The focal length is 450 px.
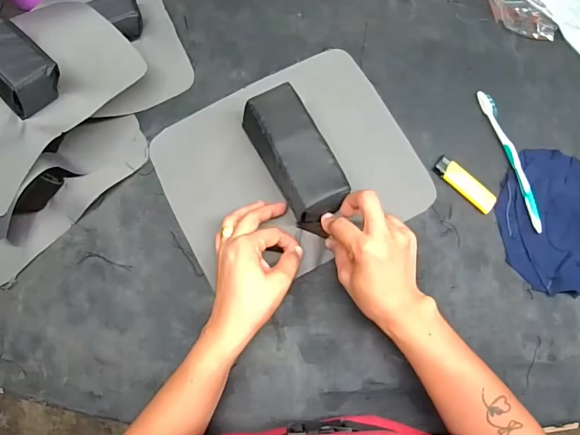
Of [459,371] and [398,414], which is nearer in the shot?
[459,371]

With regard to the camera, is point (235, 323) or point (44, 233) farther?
point (44, 233)

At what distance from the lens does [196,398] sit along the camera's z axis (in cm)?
36.2

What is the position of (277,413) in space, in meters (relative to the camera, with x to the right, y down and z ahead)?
(-0.010, 0.201, 0.425)

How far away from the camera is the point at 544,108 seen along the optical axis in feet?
1.67

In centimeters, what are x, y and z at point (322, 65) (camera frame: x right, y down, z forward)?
(4.1, -18.2, 51.1)

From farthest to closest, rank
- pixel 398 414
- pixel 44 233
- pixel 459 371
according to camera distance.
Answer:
pixel 44 233
pixel 398 414
pixel 459 371

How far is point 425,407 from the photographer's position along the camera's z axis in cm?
42.7

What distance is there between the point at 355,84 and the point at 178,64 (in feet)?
0.70

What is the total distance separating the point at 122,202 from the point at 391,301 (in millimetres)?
306

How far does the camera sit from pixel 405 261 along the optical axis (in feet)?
1.28

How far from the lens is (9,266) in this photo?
45.3 cm

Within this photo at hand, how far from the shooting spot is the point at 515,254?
46.1cm

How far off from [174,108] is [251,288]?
246mm

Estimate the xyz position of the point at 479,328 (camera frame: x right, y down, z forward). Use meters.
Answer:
(0.210, 0.121, 0.448)

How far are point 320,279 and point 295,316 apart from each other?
4.6cm

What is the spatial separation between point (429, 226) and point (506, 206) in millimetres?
101

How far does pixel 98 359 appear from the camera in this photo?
43.2cm

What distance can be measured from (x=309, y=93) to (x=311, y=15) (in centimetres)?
12.4

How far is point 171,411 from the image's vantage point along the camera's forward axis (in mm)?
354

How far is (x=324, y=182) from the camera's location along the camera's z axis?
423 mm

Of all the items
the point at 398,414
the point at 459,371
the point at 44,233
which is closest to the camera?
the point at 459,371
